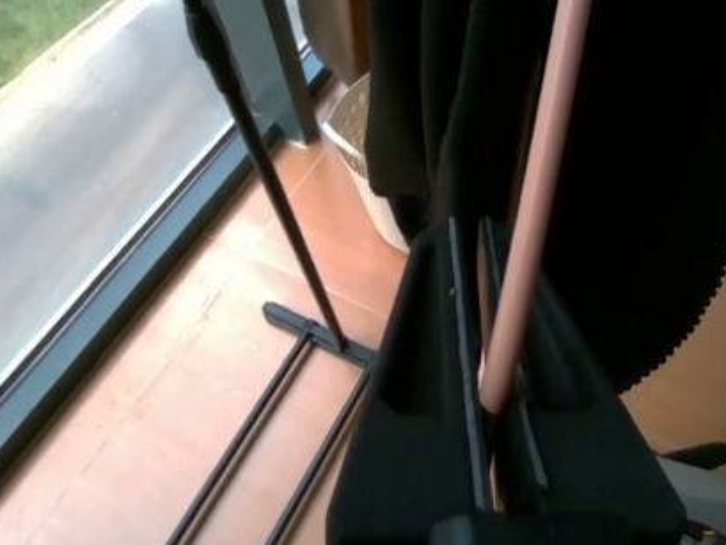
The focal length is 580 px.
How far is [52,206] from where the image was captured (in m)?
1.241

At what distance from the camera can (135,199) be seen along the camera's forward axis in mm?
1387

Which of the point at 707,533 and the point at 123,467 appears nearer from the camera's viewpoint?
the point at 707,533

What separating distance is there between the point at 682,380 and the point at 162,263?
1156mm

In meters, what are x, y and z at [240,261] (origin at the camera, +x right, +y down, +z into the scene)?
(-0.281, -0.025, 1.388)

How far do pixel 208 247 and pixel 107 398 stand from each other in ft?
1.293

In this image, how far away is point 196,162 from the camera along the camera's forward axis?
1470 millimetres

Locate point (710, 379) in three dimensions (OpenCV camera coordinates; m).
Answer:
(0.709, 0.218, 1.102)

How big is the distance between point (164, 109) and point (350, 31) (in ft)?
1.505

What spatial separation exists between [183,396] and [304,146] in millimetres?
699

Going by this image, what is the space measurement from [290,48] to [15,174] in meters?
0.602

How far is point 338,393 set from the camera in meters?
1.194

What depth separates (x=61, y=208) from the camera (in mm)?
1257

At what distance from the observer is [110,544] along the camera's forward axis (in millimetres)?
1116

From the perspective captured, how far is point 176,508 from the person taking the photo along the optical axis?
112.9 cm

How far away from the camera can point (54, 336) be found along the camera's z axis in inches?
51.16

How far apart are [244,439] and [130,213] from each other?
0.591 meters

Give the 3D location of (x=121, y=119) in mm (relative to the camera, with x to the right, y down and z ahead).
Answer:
(-507, -325, 1279)

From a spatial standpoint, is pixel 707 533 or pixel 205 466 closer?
pixel 707 533

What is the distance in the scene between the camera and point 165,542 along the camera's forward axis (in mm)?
1100

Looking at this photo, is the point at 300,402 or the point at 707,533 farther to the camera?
the point at 300,402
